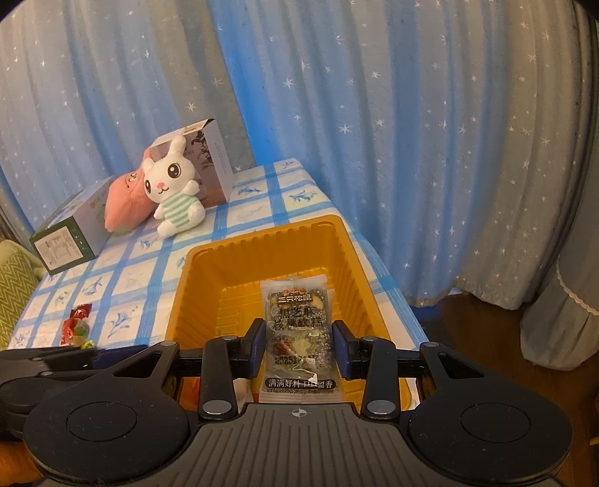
**Question:** If you stretched a string from the spot at pixel (461, 433) straight to the tray near (195, 284), how long would it be?
**Answer:** About 348 mm.

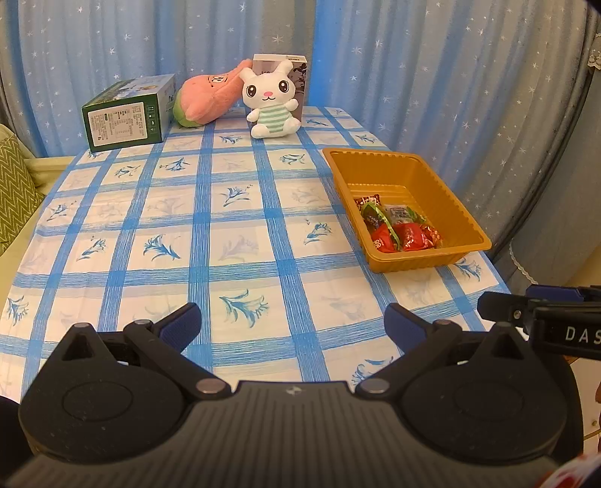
**Question:** If you stretched a string from the spot at pixel (128, 149) straight to the blue curtain near (188, 56), how long would it be?
**Answer:** About 443 mm.

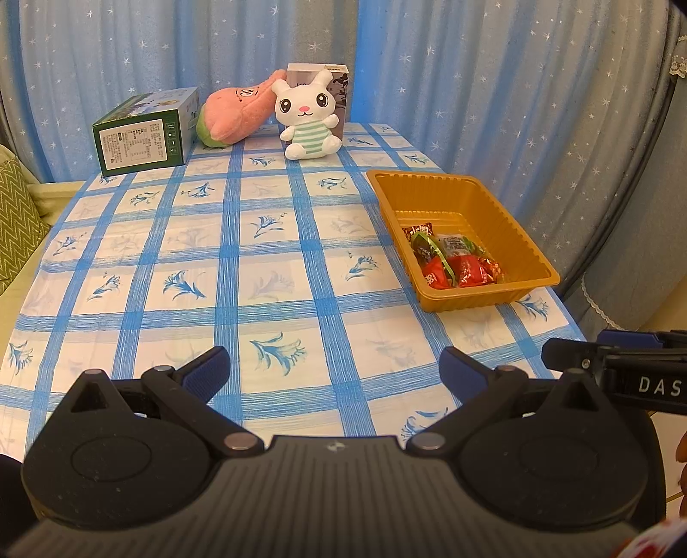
**Question:** If you stretched a string from the white rabbit plush near (309, 118) straight to the green box near (144, 133), how long would it be?
**Answer:** About 349 mm.

